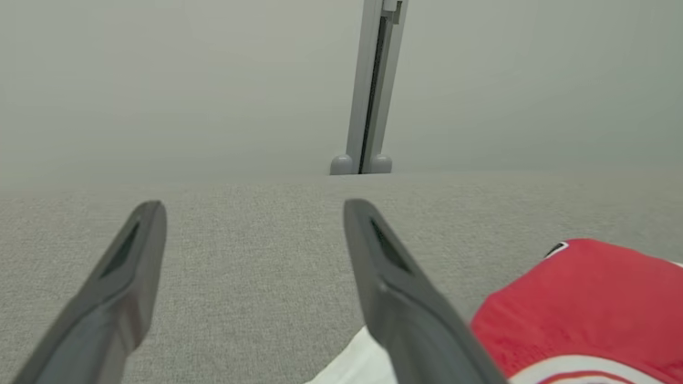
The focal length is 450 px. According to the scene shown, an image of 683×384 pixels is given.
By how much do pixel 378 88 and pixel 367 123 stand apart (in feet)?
0.23

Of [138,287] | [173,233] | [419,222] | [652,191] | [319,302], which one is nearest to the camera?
[138,287]

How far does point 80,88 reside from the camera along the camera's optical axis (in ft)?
2.18

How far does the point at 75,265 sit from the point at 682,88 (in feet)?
3.55

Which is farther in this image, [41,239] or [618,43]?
[618,43]

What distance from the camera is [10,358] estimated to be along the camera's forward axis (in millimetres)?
232

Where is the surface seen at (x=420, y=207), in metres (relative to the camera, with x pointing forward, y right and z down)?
(0.433, 0.072, 0.014)

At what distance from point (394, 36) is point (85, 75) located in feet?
1.67

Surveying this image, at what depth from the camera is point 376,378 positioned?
0.773ft

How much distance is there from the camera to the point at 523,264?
36.3 cm

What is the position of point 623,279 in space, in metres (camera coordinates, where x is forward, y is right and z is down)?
(0.279, 0.157, 0.049)

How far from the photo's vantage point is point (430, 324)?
2.98 inches

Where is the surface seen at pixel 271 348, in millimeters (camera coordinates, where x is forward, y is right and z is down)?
(262, -42, 93)

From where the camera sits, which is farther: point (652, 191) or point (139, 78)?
point (139, 78)

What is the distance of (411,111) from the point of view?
0.83 m

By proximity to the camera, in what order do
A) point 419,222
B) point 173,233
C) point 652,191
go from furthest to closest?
point 652,191, point 419,222, point 173,233

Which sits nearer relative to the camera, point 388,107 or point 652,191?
point 652,191

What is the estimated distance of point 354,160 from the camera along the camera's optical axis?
33.97 inches

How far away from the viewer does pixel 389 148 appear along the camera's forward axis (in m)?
0.86

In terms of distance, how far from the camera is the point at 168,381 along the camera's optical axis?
235 mm

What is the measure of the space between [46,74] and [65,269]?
0.49 m

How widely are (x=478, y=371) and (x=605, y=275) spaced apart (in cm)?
24.8

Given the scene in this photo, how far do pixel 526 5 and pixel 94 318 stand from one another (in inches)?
33.68
